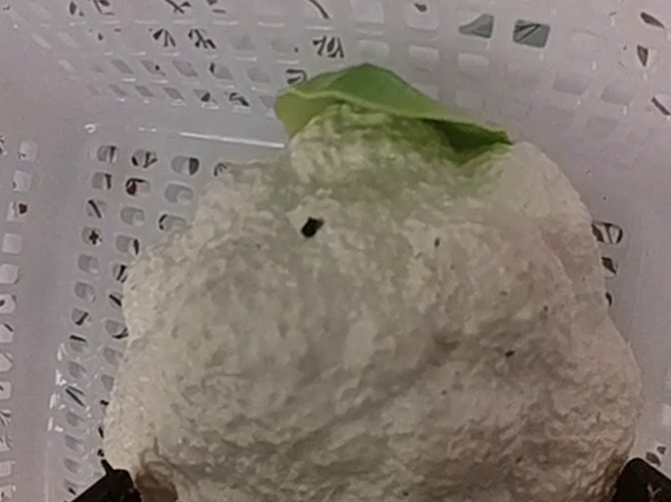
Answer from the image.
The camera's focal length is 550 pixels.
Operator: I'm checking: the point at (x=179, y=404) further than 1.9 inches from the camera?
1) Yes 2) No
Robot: 1
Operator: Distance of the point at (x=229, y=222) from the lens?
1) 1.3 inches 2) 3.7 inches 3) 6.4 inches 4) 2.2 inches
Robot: 2
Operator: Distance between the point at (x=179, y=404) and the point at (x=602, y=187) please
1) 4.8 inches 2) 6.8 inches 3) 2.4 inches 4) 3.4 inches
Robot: 1
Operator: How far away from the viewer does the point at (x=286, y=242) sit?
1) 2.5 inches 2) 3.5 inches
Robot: 2
